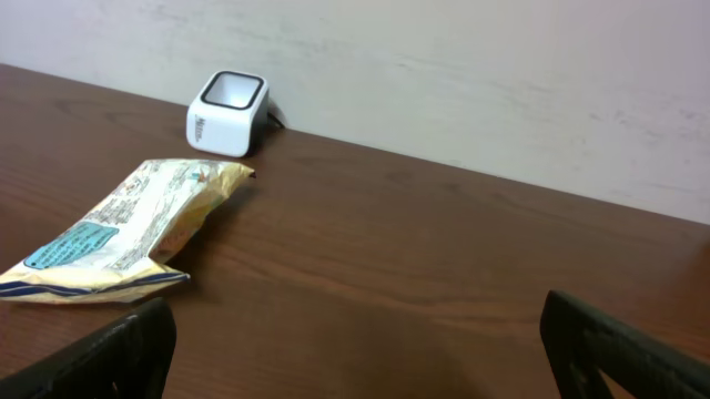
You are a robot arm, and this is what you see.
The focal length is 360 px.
Aligning the TCP with the small white scanner at [227, 110] requires a shift to the left.
Distance from the fingertips to the pale yellow snack bag at [100, 265]: 23.2 centimeters.
